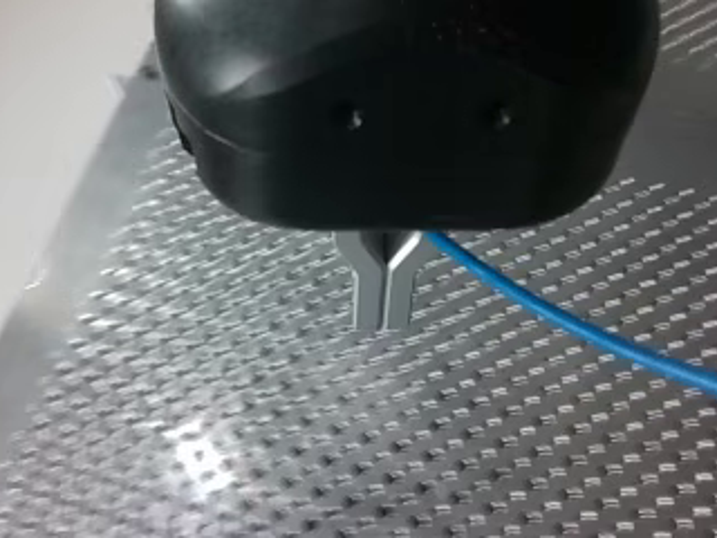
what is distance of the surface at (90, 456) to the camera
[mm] 427 mm
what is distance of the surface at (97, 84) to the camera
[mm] 596 mm
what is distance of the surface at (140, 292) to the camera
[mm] 481 mm
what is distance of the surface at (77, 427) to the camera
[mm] 437 mm
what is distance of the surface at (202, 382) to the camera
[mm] 446 mm
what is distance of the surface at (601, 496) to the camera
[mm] 397 mm
